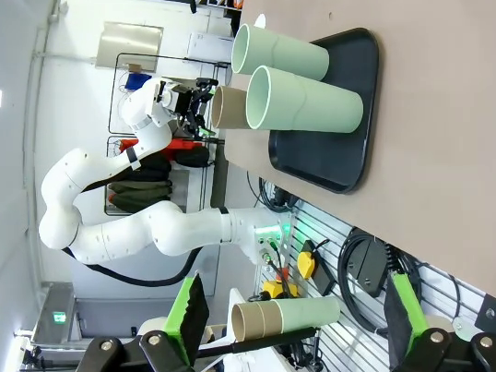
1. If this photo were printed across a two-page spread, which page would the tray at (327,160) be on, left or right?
Right
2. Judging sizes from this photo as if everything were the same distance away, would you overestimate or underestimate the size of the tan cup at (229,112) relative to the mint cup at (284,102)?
Underestimate
